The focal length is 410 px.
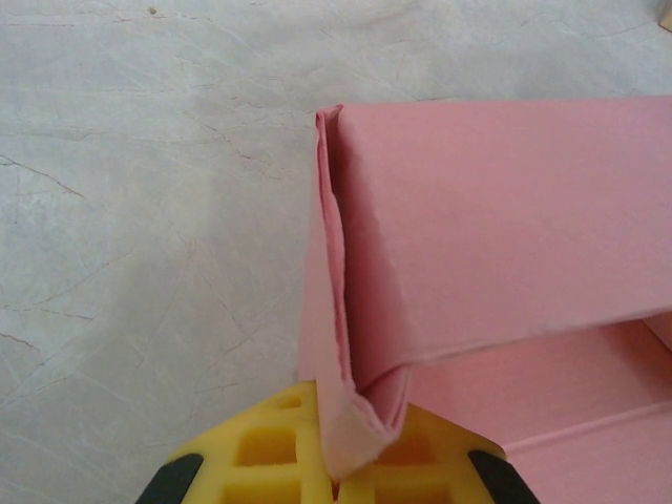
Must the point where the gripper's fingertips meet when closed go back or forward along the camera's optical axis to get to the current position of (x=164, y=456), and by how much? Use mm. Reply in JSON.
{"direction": "forward", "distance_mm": 31}

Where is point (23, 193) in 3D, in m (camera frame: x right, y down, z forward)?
(-0.110, -0.021, 0.147)

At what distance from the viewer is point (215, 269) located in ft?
0.48

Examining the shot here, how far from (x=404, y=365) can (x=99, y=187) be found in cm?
13.7

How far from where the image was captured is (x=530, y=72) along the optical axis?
0.21 m

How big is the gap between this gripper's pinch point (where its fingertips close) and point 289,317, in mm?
55

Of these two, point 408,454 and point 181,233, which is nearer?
point 408,454

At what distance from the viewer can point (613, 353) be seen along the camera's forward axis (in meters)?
0.15

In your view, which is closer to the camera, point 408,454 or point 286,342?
point 408,454

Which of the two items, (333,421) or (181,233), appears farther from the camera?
(181,233)

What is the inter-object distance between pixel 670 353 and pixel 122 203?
0.702ft

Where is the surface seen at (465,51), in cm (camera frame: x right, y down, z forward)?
(6.8, -10.1, 20.6)

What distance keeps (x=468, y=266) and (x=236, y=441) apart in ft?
0.17

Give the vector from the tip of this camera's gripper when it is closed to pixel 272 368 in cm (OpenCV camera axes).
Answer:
(-2.0, 0.3, 4.5)

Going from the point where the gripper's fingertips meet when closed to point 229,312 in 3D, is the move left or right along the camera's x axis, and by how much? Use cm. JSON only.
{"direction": "left", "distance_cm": 3.6}

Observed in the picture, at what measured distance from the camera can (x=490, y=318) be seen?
7.0cm

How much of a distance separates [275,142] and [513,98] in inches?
4.70

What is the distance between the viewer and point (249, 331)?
141 mm

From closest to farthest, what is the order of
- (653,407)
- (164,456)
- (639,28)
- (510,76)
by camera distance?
(164,456) < (653,407) < (510,76) < (639,28)

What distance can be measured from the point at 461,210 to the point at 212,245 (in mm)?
96

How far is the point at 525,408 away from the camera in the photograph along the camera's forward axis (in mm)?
140

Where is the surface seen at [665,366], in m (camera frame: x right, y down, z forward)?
(0.126, 0.043, 0.153)

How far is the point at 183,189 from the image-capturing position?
6.16 inches

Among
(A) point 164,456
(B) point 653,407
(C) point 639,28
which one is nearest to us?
(A) point 164,456

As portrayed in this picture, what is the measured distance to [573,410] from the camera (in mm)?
142

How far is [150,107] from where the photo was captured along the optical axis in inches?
6.59

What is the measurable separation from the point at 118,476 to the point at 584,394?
156 millimetres
